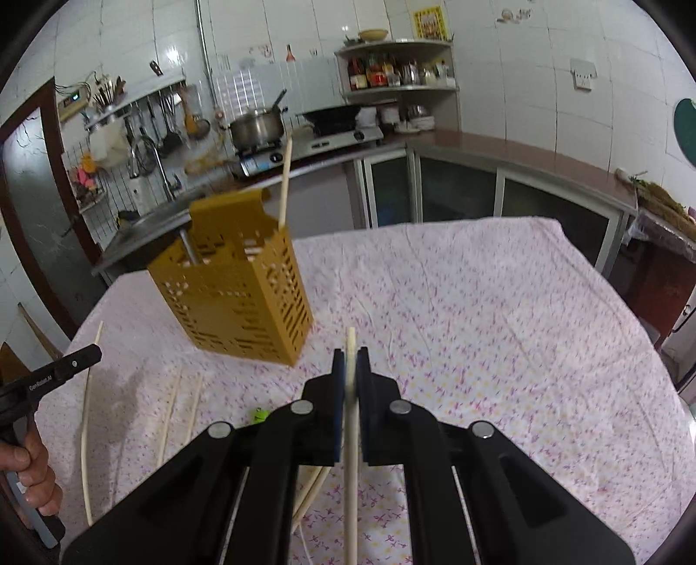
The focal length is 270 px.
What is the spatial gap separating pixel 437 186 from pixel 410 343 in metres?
1.191

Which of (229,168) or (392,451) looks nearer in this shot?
(392,451)

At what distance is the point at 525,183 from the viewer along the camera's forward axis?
0.784m

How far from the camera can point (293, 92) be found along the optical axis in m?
1.284

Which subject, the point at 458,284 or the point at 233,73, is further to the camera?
the point at 233,73

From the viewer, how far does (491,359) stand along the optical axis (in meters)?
0.237

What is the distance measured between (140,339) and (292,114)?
1518 mm

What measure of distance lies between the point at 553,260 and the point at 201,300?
48.6 cm

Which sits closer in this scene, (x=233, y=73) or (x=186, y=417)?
(x=186, y=417)

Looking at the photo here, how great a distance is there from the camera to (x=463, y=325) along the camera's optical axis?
279 mm

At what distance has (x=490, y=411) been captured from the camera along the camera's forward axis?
194 millimetres

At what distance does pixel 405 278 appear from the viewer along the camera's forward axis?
1.183 feet

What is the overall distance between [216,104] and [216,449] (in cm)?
158.6

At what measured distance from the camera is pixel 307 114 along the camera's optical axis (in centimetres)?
114.2

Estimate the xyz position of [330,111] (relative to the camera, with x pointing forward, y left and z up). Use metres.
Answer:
(1.108, 0.085, 0.844)

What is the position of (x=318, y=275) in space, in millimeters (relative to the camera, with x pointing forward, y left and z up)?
(394, 44, 14)

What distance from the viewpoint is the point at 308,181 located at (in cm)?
109.9

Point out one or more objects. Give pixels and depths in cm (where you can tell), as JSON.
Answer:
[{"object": "green frog-topped utensil", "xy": [260, 416]}, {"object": "holder", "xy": [244, 296], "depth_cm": 22.3}]
